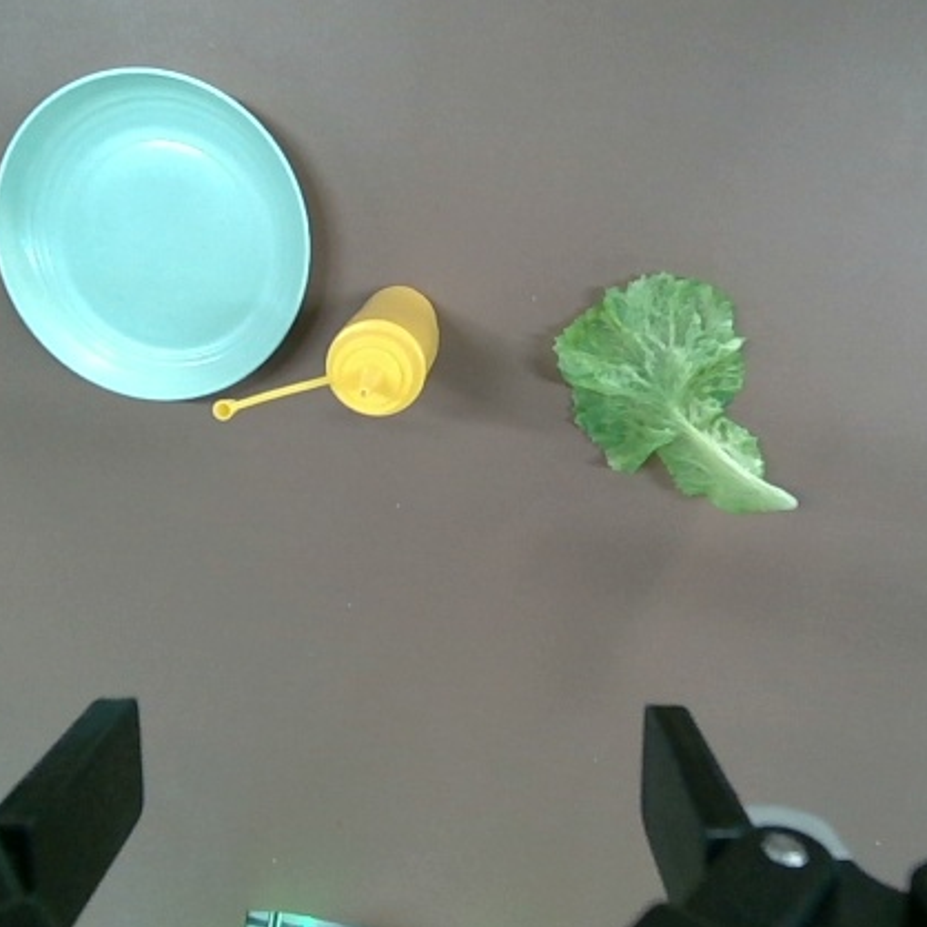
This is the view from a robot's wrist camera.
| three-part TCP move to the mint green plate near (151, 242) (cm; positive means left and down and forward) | (17.7, -12.2, 39.4) |
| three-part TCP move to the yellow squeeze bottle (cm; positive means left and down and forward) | (2.0, -6.0, 24.9) |
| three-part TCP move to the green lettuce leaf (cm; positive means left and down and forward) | (-13.3, -4.8, 36.7) |
